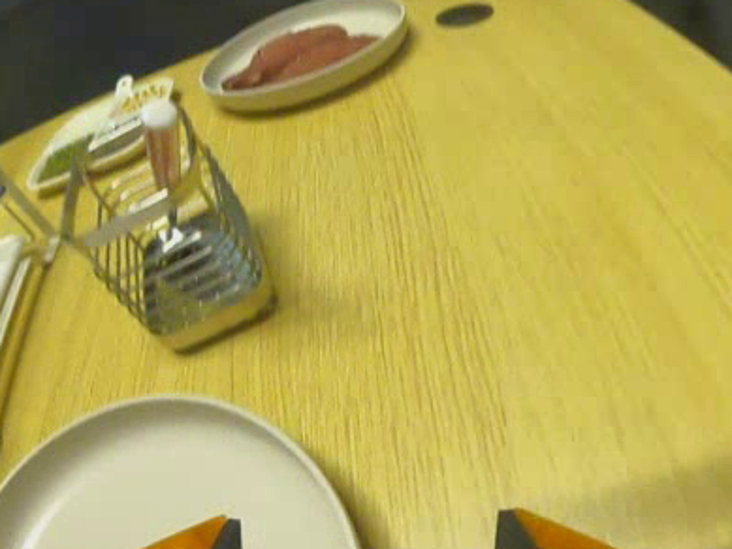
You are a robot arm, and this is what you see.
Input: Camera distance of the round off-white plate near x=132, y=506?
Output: 24.9 centimetres
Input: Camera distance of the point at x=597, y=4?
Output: 46.5 centimetres
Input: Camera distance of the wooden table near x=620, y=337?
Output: 24.0 centimetres
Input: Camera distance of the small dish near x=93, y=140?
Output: 55.6 centimetres
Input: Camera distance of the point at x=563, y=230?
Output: 29.3 centimetres
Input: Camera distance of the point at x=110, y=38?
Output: 75.1 centimetres
